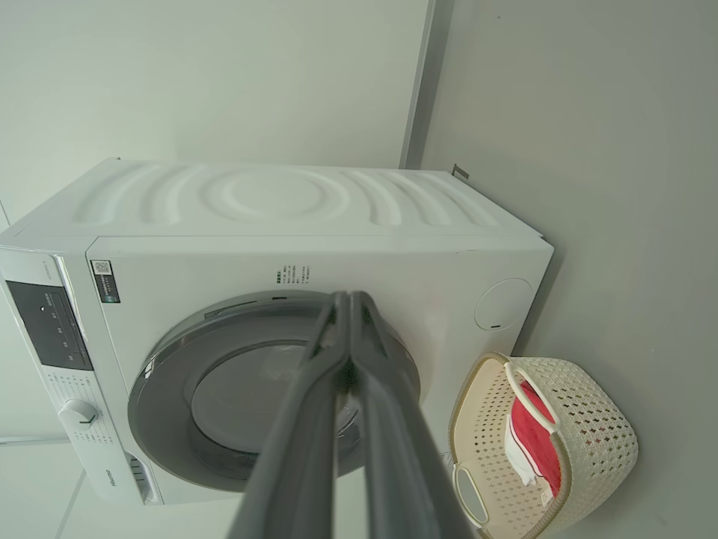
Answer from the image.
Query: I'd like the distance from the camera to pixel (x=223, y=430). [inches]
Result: 24.4 in.
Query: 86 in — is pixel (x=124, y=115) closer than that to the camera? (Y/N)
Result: Y.
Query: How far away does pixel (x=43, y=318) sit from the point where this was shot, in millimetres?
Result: 471 mm.
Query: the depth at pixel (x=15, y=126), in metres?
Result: 0.926 m.
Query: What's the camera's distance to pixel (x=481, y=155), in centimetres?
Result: 88.3 cm.
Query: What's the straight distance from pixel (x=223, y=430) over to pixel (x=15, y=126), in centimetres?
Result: 100.6 cm.
